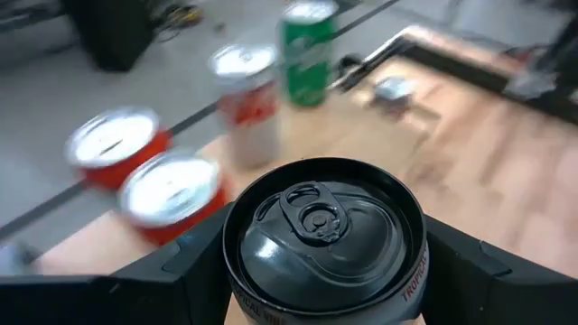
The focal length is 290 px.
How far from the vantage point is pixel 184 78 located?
82.74 inches

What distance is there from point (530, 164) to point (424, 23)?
262.1cm

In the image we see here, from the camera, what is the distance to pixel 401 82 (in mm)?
489

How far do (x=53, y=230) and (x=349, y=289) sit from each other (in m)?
1.76

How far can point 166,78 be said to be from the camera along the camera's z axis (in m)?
2.10

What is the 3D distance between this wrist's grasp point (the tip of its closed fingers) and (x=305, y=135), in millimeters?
270

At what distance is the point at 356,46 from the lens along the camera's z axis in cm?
239.6

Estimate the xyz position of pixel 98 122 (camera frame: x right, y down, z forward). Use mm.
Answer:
(-139, -31, 209)

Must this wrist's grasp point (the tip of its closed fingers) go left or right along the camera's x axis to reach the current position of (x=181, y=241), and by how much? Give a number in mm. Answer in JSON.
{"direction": "left", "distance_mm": 38}

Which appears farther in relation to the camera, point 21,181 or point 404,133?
point 21,181

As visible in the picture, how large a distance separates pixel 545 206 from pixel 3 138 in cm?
248.6

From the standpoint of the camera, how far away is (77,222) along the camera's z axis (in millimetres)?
1403

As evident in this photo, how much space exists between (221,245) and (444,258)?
5.8 cm

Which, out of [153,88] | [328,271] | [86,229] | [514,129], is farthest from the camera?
[153,88]

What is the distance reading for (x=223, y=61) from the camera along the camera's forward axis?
26.0cm

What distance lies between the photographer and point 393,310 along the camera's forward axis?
0.07 metres

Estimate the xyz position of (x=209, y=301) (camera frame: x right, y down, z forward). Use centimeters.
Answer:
(-2.0, 3.4, 7.2)

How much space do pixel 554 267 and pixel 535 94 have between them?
0.41 m

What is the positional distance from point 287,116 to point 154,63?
7.242 ft

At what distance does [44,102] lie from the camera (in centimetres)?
193.0

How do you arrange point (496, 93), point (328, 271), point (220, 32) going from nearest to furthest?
point (328, 271), point (496, 93), point (220, 32)

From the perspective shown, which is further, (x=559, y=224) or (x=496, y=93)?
(x=496, y=93)

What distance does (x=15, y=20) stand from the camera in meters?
2.11

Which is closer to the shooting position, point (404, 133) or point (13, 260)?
point (13, 260)

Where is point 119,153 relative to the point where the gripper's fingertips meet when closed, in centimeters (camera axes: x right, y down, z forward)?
(-12.3, -2.6, 8.2)

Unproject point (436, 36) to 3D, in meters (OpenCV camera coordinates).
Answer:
(0.408, -0.362, 0.816)

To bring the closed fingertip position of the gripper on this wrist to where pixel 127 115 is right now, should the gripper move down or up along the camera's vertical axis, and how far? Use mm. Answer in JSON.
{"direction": "up", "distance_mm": 56}
